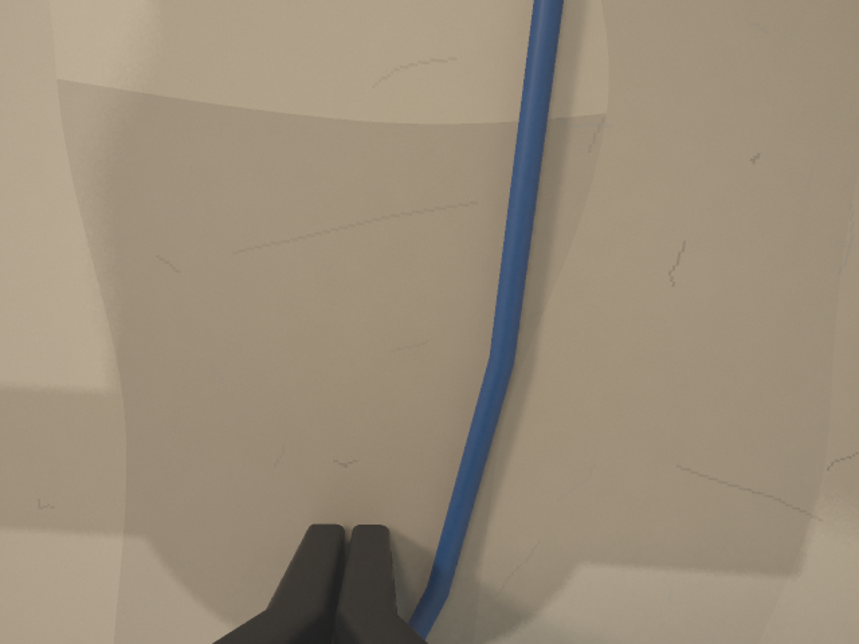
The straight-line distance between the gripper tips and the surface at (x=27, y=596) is 5.4 centimeters.
